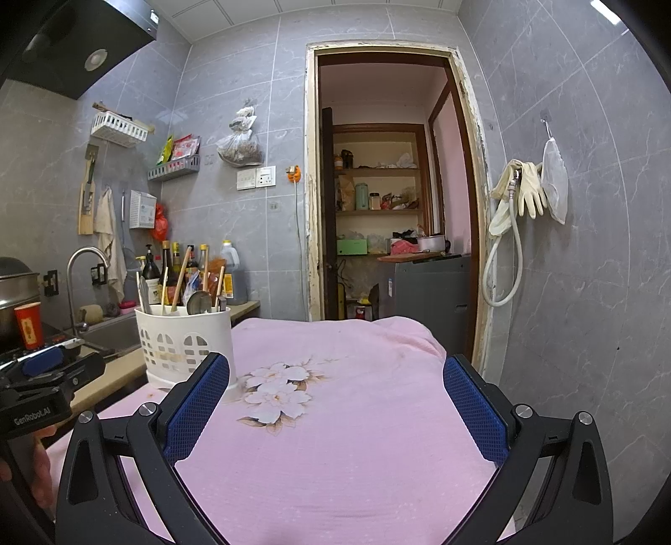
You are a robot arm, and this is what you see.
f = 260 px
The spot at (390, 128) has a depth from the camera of 79.4 in.
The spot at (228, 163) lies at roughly 38.4 in from the camera.
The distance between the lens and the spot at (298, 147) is 37.2 in.
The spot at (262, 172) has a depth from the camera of 37.8 in.
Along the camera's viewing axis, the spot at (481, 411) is 2.9 in out.
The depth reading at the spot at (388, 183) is 87.7 in.
